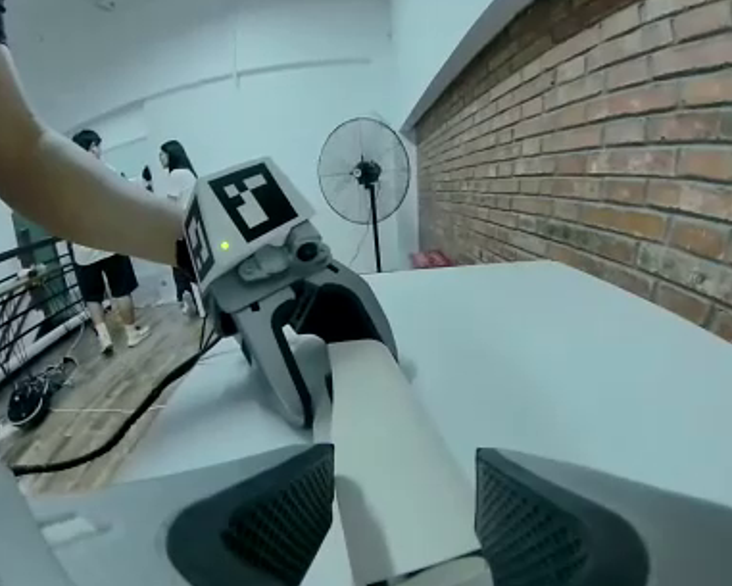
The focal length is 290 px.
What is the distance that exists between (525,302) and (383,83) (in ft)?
9.025

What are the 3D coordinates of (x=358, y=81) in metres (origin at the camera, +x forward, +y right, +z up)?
(2.344, -0.116, 1.906)

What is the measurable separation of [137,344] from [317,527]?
2.825 metres

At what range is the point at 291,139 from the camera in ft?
8.308

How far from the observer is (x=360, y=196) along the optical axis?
2.325 m

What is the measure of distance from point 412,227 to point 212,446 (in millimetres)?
2700

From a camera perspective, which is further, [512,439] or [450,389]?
[450,389]

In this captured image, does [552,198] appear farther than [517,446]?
Yes

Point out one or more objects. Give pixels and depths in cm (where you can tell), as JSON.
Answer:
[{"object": "case", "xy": [392, 444]}, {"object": "standing fan", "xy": [364, 177], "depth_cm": 219.1}]

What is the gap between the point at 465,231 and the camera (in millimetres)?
1396

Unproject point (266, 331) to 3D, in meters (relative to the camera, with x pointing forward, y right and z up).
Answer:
(0.189, -0.066, -0.025)

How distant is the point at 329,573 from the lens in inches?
4.44

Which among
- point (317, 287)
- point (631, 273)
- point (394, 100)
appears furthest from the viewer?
point (394, 100)

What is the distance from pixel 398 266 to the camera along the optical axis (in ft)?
9.508

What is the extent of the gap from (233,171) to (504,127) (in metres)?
1.031

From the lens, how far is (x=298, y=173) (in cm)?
264.2

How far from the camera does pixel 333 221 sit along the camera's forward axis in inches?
109.80

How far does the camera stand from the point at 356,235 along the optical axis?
111.45 inches
